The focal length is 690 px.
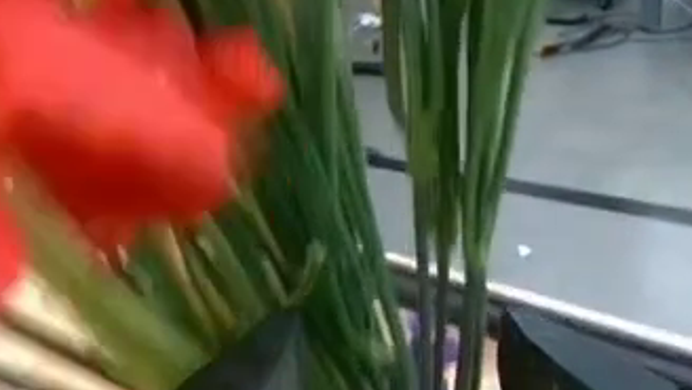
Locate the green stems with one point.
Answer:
(454,157)

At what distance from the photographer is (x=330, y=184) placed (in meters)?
0.11

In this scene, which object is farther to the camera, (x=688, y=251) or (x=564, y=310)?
(x=688, y=251)

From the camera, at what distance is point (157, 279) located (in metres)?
0.10

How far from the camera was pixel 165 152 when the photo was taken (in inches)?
3.20

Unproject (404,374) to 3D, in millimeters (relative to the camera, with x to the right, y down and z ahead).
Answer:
(10, 32, 119)

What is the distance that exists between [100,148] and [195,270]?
0.103ft

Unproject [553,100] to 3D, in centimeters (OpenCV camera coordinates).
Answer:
(80.2, -36.4, 265.1)

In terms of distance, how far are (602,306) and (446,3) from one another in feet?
5.38

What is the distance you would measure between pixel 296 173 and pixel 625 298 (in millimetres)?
1672

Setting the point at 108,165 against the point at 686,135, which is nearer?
the point at 108,165

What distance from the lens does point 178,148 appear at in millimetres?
82

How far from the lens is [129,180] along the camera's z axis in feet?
0.27

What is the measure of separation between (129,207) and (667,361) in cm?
31.6

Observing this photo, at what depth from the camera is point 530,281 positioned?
69.29 inches

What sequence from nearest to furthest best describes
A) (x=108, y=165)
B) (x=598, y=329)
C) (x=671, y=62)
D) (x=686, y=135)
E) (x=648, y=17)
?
(x=108, y=165), (x=598, y=329), (x=686, y=135), (x=671, y=62), (x=648, y=17)

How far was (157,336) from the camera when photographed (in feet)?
0.35

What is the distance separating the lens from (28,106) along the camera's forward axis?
0.254 feet
